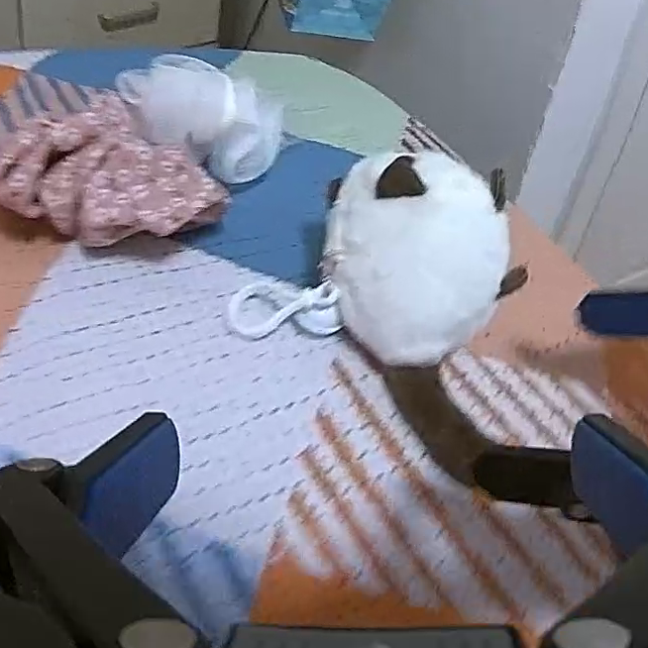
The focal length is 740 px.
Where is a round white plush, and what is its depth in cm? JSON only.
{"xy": [419, 269], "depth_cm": 26.7}
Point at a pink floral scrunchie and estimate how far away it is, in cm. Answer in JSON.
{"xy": [89, 174], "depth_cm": 27.3}
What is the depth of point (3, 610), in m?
0.06
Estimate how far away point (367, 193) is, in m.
0.28
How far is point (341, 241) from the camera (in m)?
0.28
